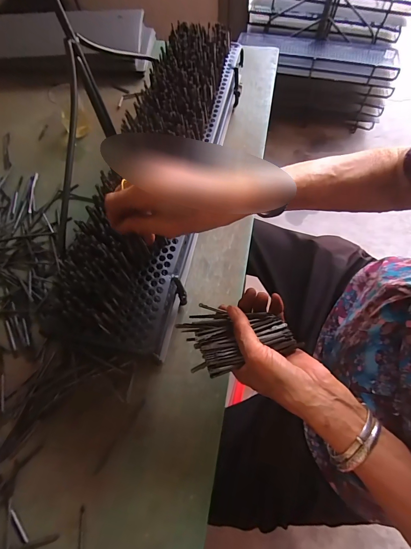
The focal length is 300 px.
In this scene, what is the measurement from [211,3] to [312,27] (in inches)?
18.01

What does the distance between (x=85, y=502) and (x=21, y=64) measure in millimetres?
842

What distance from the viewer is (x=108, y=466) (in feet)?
1.181

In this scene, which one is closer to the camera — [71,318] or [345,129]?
[71,318]

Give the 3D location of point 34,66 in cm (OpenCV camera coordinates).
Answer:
(-38.4, -46.5, 67.4)

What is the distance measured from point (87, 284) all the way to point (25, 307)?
174mm

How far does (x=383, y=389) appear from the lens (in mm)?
317

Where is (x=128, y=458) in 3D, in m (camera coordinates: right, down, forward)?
(-0.093, 0.221, 0.363)

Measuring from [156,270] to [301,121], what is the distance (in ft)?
4.593

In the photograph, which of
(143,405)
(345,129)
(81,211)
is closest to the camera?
(143,405)

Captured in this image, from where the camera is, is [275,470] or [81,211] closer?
[275,470]

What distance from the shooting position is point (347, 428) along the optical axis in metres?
0.265

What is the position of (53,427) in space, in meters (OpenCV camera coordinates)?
(-0.191, 0.192, 0.377)

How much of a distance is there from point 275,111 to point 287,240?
3.698 ft

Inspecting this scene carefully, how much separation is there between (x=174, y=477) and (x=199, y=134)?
1.541ft

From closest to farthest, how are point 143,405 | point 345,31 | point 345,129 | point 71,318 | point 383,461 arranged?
point 383,461 < point 71,318 < point 143,405 < point 345,31 < point 345,129

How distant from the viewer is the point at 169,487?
351 mm

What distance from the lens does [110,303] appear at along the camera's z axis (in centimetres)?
34.2

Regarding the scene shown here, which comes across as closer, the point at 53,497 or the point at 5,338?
the point at 53,497

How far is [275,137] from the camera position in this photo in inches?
59.68

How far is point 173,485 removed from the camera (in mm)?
351

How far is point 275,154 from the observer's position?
4.650ft

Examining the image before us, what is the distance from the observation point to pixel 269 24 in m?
1.277
